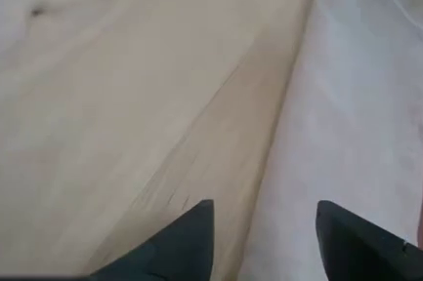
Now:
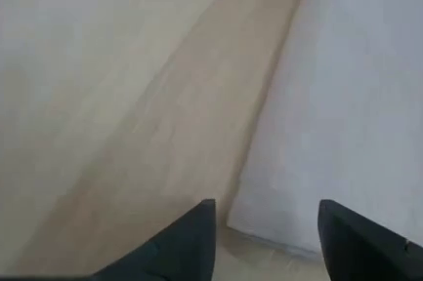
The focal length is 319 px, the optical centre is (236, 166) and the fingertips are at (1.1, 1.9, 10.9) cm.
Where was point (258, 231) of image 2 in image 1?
out of view
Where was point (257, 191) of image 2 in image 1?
[260, 259]
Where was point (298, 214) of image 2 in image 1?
[301, 279]
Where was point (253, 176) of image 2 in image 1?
[257, 240]
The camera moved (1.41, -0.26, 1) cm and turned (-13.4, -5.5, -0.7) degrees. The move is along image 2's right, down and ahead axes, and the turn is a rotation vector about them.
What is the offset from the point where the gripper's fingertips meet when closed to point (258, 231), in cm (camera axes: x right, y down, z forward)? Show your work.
In image 1: out of view, so can't triangulate
Depth by eye ~ 11.7 cm
Right of the camera = (x - centre x) * depth / focal length = (258 - 236) * 11.7 / 319 = 0.8 cm
Down from the camera = (y - centre y) * depth / focal length = (231 - 166) * 11.7 / 319 = 2.4 cm
Offset = (right, down, depth) - fingertips = (0.8, 2.4, 11.7) - (1.1, 1.9, 10.9) = (-0.3, 0.5, 0.8) cm
Would the fingertips close on that exact spot? maybe
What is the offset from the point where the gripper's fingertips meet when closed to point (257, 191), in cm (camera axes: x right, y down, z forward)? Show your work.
In image 1: (260, 259)
Lens distortion: small
Without the rotation = (260, 259) rotated by (13.4, 5.5, 0.7) degrees = (289, 183)
Shift in x = 289 - 257 = 32 px
Pixels from centre = 289 - 236 = 53 px
Depth = (focal length * move right - pixels from centre * move ahead) / shift = (319 * 1.41 - 53 * 1) / 32 = (449.79 - 53) / 32 = 396.79 / 32 = 12.4 cm
Right of the camera = (x - centre x) * depth / focal length = (257 - 236) * 12.4 / 319 = 0.8 cm
Down from the camera = (y - centre y) * depth / focal length = (191 - 166) * 12.4 / 319 = 1.0 cm
Offset = (right, down, depth) - fingertips = (0.8, 1.0, 12.4) - (1.1, 1.9, 10.9) = (-0.3, -0.9, 1.5) cm
Would the fingertips close on that exact spot? no
